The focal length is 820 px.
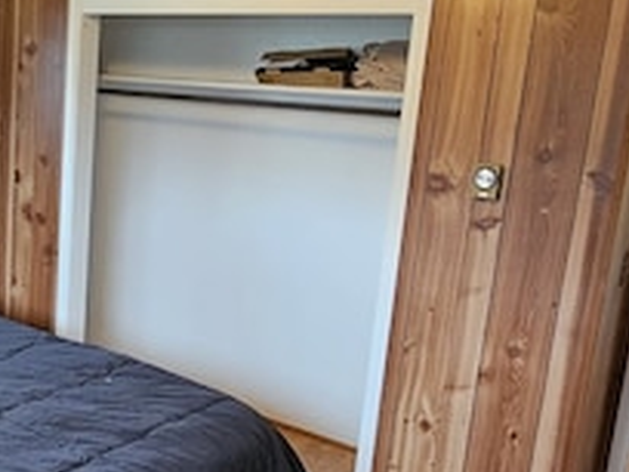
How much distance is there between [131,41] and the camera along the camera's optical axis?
3779 mm

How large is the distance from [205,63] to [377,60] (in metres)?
0.88

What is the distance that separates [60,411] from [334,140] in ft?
6.07

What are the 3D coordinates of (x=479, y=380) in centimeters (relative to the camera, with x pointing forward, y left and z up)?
(269, -48, -45)

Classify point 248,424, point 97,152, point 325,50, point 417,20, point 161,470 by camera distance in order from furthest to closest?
point 97,152
point 325,50
point 417,20
point 248,424
point 161,470

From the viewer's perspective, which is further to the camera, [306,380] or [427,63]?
[306,380]

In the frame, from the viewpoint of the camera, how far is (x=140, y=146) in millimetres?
3904

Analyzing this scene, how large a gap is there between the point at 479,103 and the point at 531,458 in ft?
3.52

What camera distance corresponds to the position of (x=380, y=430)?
9.36 feet

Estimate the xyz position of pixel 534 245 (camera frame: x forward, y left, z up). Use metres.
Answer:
(2.57, -0.60, -0.03)

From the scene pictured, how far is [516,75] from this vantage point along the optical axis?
100.0 inches

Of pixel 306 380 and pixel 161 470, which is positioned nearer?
pixel 161 470

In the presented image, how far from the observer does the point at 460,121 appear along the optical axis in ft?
8.60

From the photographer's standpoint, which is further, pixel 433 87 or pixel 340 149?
pixel 340 149

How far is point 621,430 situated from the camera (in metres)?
3.34

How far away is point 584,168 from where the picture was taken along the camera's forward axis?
2.49 meters

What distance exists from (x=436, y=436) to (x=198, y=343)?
152cm

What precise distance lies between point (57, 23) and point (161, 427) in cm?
194

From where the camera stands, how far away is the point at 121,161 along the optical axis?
3.94 meters

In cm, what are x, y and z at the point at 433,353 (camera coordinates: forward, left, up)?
(274, -35, -37)

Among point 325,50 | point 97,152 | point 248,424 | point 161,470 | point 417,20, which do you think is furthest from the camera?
point 97,152

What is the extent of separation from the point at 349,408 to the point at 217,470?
174 centimetres

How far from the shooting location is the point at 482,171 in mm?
2593
